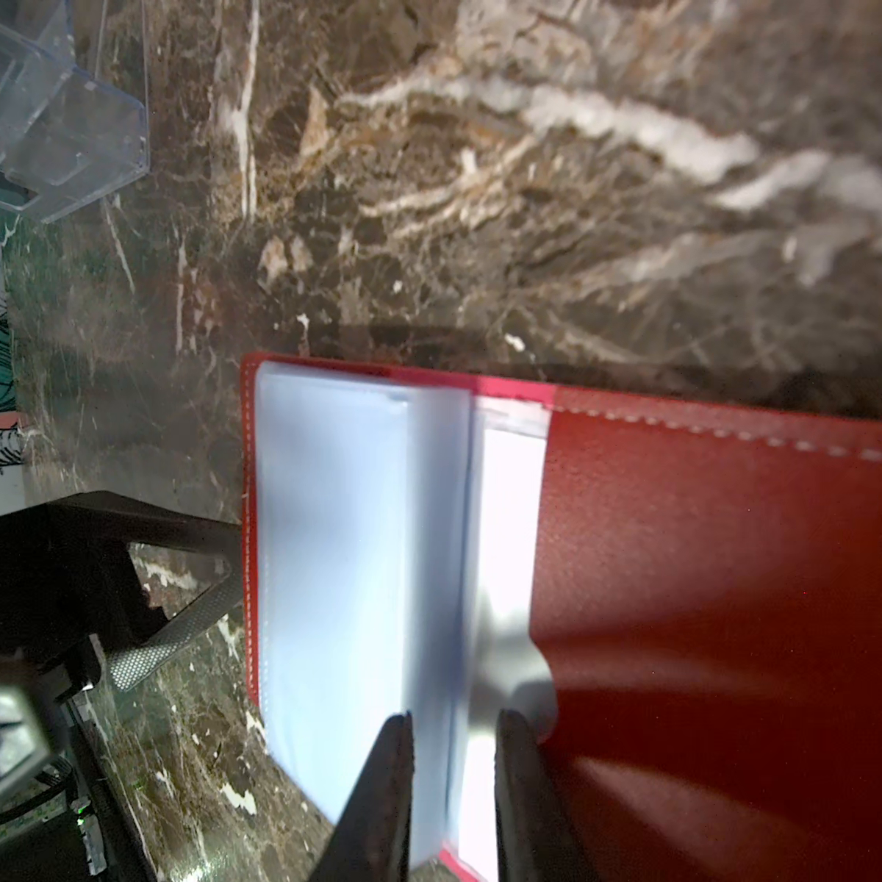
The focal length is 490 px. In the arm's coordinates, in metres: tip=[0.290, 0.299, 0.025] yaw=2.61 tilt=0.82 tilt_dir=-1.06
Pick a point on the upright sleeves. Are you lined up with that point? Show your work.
Upright sleeves: pixel (345, 536)
Where the gripper would land if lowered straight down: (461, 728)
Gap right in the picture ≈ -0.023 m
Gap up in the picture ≈ 0.034 m
Picture right, in the arm's axes = (cos(yaw), sin(yaw)) = (cos(2.61), sin(2.61)) = (-0.862, 0.507)
Picture up, in the arm's axes = (-sin(yaw), cos(yaw)) = (-0.507, -0.862)
Move = gap right × picture right + gap up × picture up = -0.023 × (-0.862, 0.507) + 0.034 × (-0.507, -0.862) = (0.003, -0.041) m
Target = tip + move = (0.290, 0.299) + (0.003, -0.041) = (0.293, 0.258) m
Distance to move = √(0.003² + (-0.041)²) = 0.041 m
Lined up (within 0.02 m)? 0.041 ≥ 0.02, so no
